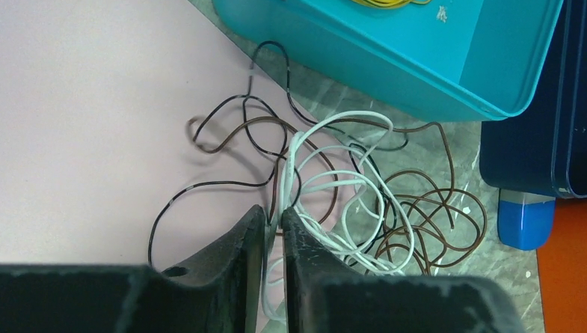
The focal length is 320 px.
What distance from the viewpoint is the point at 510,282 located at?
29.4 cm

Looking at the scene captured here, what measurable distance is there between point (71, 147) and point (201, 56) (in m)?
0.078

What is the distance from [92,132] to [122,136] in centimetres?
1.3

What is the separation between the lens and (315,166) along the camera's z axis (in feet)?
0.664

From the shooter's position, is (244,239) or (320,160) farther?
(320,160)

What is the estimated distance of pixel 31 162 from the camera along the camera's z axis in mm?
145

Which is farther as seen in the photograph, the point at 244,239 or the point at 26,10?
the point at 26,10

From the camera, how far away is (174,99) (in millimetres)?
167

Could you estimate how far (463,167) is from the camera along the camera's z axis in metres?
0.256

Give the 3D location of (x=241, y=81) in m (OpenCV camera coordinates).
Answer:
(-0.029, -0.047, 0.180)

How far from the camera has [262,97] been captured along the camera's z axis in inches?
7.30

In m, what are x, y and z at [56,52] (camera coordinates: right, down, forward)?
(-0.109, -0.052, 0.145)

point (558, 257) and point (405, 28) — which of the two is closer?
point (405, 28)

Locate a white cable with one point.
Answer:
[292,171]

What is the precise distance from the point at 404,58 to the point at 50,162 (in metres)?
0.173

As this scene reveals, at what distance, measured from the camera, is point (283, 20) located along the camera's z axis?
14.7 cm

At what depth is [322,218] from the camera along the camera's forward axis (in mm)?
207

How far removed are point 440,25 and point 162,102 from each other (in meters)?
0.195
